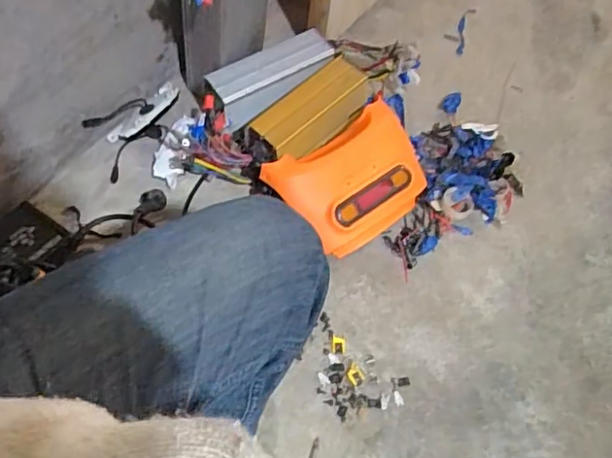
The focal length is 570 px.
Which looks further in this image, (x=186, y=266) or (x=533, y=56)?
(x=533, y=56)

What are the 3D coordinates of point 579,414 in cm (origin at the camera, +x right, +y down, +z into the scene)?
(39.8, 27.1, 83.5)

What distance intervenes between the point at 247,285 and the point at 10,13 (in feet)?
1.97

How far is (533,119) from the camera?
3.769 feet

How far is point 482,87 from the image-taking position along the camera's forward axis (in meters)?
1.18

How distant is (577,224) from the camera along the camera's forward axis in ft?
3.30

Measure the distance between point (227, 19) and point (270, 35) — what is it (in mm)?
308

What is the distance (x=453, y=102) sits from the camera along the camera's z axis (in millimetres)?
1136

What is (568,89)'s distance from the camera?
1194mm

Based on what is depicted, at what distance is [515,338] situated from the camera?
890 millimetres

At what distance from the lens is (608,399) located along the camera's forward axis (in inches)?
33.56

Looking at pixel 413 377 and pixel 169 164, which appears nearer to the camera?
pixel 413 377

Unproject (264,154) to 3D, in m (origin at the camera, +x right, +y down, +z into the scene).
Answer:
(-0.066, -0.119, 0.919)

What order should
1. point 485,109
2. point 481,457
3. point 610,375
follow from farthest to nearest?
1. point 485,109
2. point 610,375
3. point 481,457

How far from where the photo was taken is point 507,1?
143.8 centimetres

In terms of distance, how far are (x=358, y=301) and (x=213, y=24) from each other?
0.56 metres

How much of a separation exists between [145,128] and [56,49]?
8.14 inches

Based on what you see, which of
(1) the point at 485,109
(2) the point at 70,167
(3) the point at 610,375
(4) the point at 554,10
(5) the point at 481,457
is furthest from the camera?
(4) the point at 554,10

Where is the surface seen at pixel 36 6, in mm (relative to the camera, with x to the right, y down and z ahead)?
(-370, -306, 789)

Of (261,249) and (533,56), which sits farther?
(533,56)

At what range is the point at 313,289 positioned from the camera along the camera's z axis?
1.467ft

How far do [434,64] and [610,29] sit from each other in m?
0.41

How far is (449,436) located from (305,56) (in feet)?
2.19
